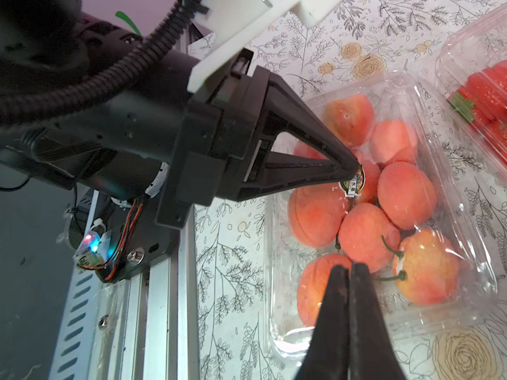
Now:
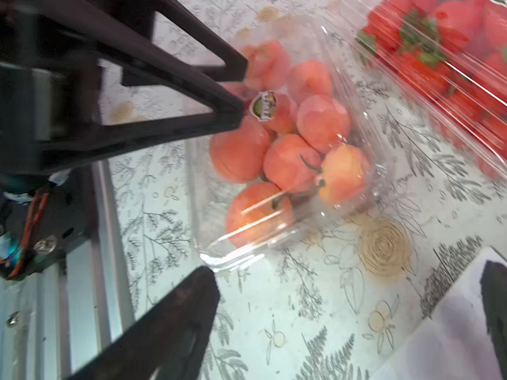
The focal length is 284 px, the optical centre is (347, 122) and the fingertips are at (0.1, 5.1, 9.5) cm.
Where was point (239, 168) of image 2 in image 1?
[316, 236]
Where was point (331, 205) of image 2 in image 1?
[411, 303]
